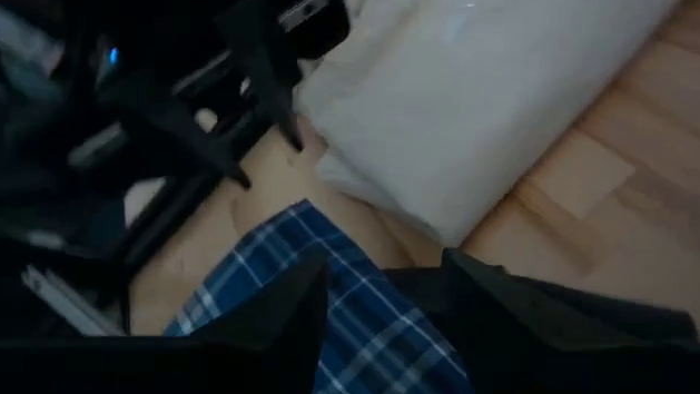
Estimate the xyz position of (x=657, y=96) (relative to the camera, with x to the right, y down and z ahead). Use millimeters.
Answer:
(177, -58, 207)

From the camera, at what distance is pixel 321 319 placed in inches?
3.67

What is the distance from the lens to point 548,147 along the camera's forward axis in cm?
23.2

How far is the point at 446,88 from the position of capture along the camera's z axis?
253mm

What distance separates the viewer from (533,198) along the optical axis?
226 millimetres

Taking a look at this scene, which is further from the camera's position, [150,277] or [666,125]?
[150,277]

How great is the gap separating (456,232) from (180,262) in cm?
34.5

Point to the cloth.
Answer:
(373,322)

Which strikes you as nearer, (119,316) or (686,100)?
(686,100)

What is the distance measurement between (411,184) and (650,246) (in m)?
0.132

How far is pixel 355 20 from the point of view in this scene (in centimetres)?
33.2

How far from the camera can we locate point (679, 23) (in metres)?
0.215

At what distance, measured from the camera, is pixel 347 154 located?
0.289 metres

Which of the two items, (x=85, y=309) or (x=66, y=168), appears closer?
(x=66, y=168)

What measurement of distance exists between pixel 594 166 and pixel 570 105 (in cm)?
4.2

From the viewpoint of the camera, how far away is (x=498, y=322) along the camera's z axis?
0.073 m

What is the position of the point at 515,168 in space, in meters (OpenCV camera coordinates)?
(0.105, -0.018, 0.230)
